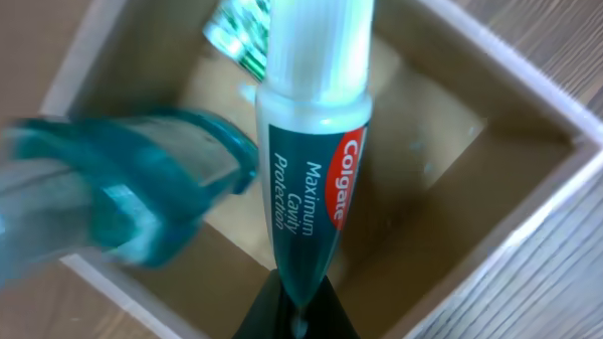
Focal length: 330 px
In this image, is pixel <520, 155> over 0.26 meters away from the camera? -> Nope.
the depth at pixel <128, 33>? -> 0.154 meters.
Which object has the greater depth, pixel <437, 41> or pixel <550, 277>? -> Pixel <550, 277>.
